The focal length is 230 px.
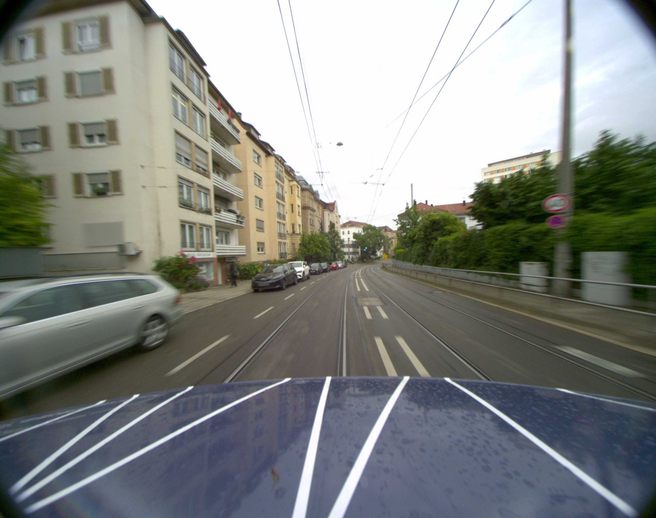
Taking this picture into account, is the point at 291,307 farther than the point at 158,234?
No

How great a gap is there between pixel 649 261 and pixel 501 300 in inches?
123

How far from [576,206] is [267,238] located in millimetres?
28388

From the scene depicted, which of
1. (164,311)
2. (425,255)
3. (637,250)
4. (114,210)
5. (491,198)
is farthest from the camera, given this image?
(425,255)

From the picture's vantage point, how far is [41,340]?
2.77 meters

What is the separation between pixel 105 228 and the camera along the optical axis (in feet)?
44.3

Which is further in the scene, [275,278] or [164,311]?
[275,278]

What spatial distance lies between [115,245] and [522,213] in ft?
69.4

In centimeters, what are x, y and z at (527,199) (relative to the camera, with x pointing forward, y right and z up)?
(1065, 914, 284)

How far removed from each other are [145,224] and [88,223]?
3379 mm

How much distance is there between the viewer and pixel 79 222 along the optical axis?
13.1 metres

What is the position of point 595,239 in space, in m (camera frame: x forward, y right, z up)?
(6.64, 7.66, 0.63)

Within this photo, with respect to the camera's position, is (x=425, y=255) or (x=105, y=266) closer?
(x=105, y=266)

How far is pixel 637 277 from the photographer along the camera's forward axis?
5.77m

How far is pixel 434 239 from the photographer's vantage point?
821 inches

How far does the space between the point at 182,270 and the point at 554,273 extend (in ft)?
54.4

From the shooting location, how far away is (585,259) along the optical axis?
667cm

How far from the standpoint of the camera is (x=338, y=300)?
29.8 feet

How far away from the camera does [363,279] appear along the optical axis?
17.6 metres

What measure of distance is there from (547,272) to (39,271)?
53.8 ft

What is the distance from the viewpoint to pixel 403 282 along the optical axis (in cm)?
1513

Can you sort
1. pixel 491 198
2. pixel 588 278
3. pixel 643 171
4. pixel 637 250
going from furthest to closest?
pixel 491 198, pixel 643 171, pixel 588 278, pixel 637 250

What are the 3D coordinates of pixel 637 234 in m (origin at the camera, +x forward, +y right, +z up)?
(5.67, 7.59, 0.67)
